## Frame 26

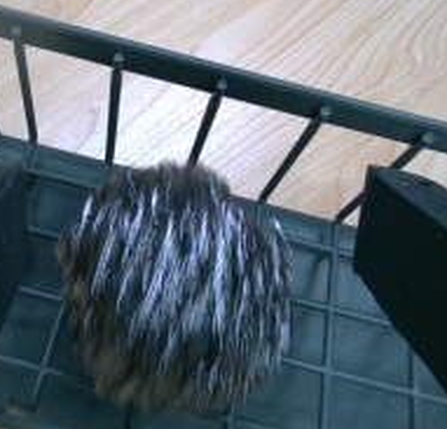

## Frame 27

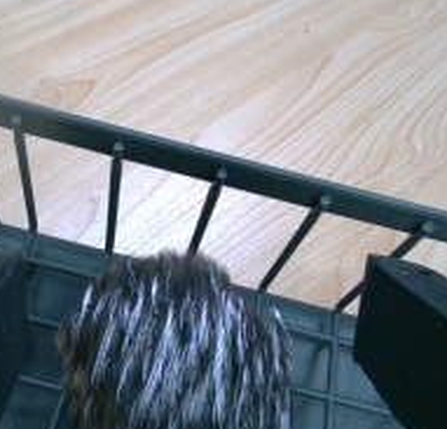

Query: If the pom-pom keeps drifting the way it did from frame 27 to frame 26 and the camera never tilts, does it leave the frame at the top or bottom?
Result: Top
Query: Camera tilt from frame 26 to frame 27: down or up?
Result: Up
